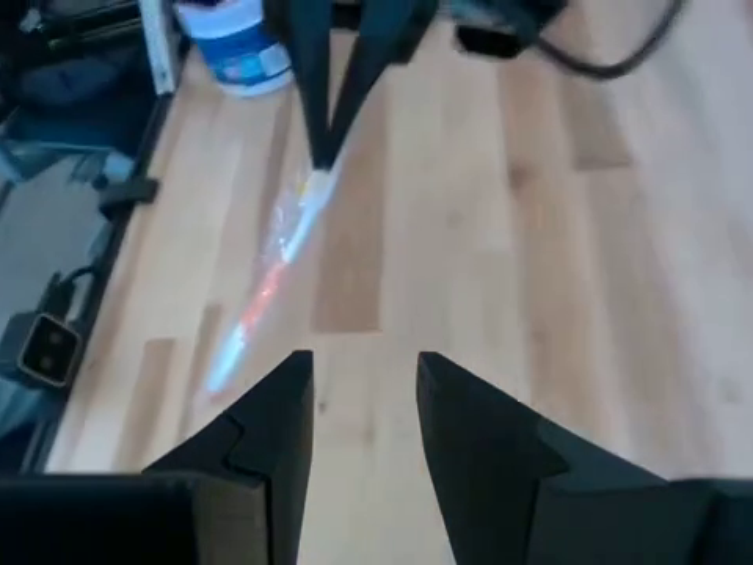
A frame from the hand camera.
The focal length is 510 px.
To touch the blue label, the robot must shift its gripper 7.7 cm left, 8.7 cm up and 40.7 cm forward.
